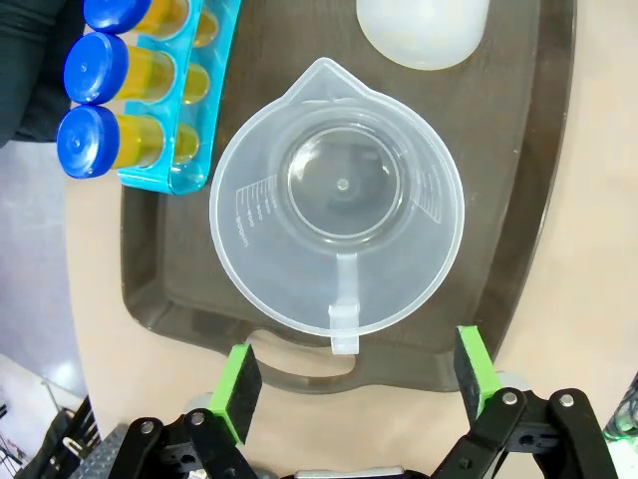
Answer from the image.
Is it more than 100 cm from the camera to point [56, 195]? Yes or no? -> yes
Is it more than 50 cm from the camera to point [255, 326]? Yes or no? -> no
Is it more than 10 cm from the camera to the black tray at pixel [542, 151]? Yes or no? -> yes
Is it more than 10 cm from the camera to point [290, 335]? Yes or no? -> yes
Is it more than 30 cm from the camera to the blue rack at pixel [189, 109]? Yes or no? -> no
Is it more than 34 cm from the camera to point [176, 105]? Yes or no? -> no
